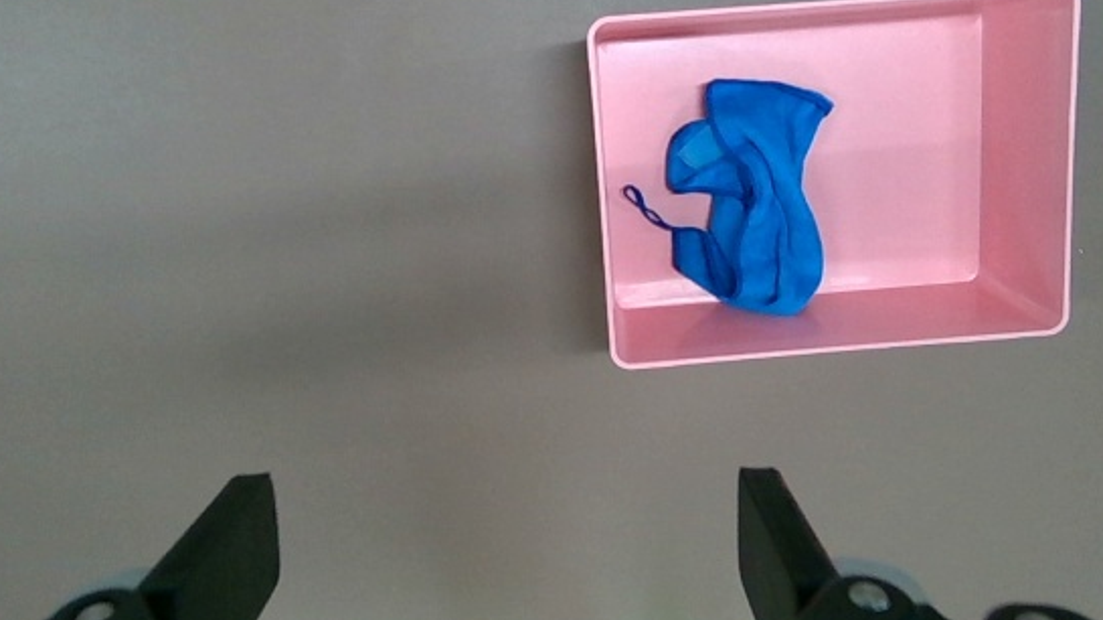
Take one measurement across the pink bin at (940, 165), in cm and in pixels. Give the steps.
Actual size: about 33.3 cm
Edges: (600, 194), (1072, 157)
Size in pixels = sqrt((1072 - 600)^2 + (194 - 157)^2) = 473 px
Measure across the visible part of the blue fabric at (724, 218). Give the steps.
Actual size: about 16.9 cm
Edges: (720, 299), (732, 79)
Size in pixels = sqrt((732 - 720)^2 + (299 - 79)^2) = 220 px
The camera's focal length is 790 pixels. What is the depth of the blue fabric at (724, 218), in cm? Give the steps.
Depth = focal length * actual size / size in pixels = 790 * 16.9 / 220 = 60.7 cm
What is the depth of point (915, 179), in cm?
62.0
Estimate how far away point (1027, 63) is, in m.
0.559
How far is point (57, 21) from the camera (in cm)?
59.9
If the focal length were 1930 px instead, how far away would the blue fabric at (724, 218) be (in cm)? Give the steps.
Depth = focal length * actual size / size in pixels = 1930 * 16.9 / 220 = 148.3 cm
